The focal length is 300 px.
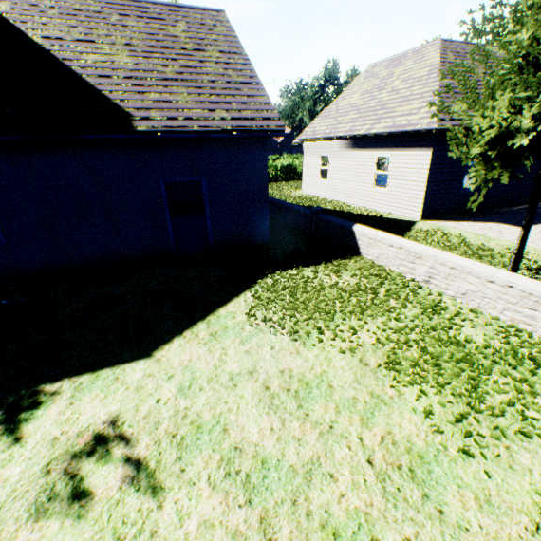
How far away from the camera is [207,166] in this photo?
8.87m

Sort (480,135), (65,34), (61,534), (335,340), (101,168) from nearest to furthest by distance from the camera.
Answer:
(61,534) < (335,340) < (480,135) < (101,168) < (65,34)

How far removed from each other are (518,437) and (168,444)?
3.83m

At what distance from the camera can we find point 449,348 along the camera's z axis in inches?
181

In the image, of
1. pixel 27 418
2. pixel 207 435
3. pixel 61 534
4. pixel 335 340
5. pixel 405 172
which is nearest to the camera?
pixel 61 534

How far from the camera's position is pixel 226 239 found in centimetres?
980

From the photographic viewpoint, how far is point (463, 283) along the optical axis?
599cm

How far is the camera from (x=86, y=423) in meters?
3.58

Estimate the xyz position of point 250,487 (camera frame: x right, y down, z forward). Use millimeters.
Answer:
(-197, 2084, 2826)

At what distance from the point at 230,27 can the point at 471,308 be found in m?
12.5

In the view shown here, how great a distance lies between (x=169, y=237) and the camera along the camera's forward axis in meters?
9.09

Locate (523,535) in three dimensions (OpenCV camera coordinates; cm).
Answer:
(207, 218, 240)

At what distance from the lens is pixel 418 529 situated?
246cm

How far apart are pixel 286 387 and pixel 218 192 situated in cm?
673

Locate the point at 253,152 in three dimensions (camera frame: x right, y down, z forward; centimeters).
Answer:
(-50, -351, 925)

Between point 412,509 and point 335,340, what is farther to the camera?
point 335,340

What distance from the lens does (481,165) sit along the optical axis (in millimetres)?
6561

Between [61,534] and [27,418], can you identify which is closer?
[61,534]

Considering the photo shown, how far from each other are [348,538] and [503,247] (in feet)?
32.4

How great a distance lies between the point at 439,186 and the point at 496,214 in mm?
3370

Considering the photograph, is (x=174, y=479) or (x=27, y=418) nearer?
(x=174, y=479)

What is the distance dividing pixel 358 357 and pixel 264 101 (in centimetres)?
840

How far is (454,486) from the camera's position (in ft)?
9.11
